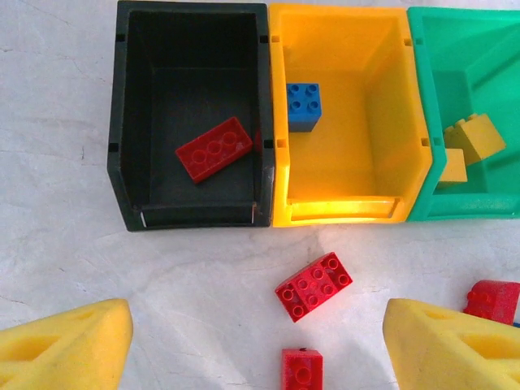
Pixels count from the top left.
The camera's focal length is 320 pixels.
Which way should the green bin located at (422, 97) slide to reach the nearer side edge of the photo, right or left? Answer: right
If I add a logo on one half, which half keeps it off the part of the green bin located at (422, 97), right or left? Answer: left
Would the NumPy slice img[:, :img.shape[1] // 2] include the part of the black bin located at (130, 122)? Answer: yes
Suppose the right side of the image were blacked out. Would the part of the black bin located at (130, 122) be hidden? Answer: no
